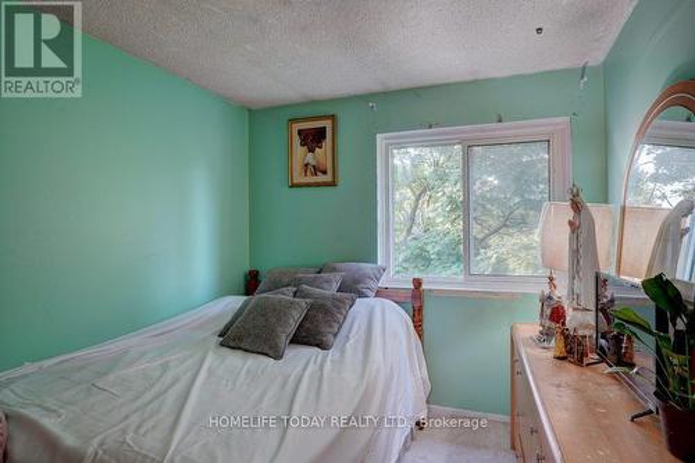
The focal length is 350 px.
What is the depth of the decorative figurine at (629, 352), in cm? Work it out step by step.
Endpoints: (627, 334), (628, 366)
Actual span ≈ 11.4 cm
Apparent span = √((628 - 627)² + (366 - 334)²) = 32 px
Distance from the camera = focal length × actual span / apparent span = 350 × 11.4 / 32 = 124.7 cm
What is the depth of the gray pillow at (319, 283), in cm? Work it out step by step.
Endpoints: (290, 282), (340, 282)
Actual span ≈ 35.5 cm
Apparent span = 340 - 290 = 50 px
Distance from the camera = focal length × actual span / apparent span = 350 × 35.5 / 50 = 248.5 cm
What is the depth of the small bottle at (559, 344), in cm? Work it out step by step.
Endpoints: (560, 326), (560, 359)
Actual span ≈ 14.9 cm
Apparent span = 359 - 326 = 33 px
Distance from the camera = focal length × actual span / apparent span = 350 × 14.9 / 33 = 158.0 cm
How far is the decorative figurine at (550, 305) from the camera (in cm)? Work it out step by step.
Endpoints: (552, 272), (545, 346)
Actual span ≈ 37.1 cm
Apparent span = √((552 - 545)² + (346 - 272)²) = 74 px
Distance from the camera = focal length × actual span / apparent span = 350 × 37.1 / 74 = 175.5 cm
